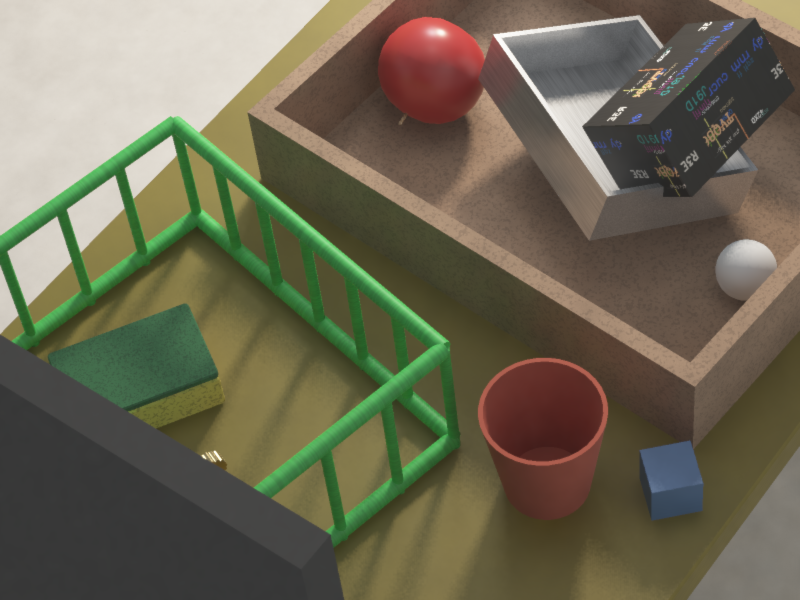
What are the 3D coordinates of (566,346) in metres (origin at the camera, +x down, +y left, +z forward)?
(0.032, -0.114, 1.552)

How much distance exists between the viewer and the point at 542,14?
177.9cm

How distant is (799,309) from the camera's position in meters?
1.557

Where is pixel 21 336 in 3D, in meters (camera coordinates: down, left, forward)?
(0.026, 0.270, 1.617)

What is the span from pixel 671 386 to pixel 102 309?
1.398 feet

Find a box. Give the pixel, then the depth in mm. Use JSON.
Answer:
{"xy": [690, 107], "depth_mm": 1547}

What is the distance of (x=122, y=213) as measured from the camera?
5.566 feet

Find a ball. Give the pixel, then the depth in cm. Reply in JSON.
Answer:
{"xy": [744, 268], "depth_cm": 156.4}

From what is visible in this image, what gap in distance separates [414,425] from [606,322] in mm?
156

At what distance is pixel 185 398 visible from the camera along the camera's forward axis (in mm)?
1561

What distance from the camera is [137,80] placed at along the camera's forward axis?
2.665 meters

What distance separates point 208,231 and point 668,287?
339 millimetres

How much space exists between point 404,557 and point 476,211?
294mm

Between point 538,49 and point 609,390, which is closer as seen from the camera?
point 609,390

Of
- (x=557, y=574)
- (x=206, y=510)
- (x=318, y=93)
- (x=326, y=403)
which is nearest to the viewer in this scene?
(x=206, y=510)

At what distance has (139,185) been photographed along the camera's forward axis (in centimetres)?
256.7

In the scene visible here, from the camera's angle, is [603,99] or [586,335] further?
[603,99]

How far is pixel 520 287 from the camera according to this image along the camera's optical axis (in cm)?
154.1

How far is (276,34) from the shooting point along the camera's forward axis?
269.1 centimetres
